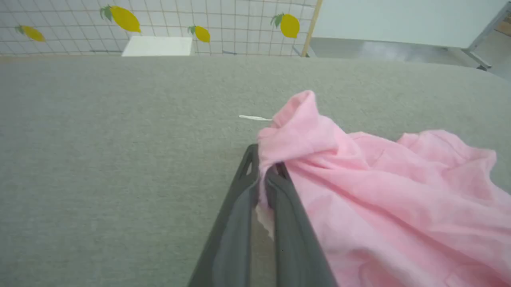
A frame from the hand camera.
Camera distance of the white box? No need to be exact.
The camera sees the white box at a depth of 68 cm.
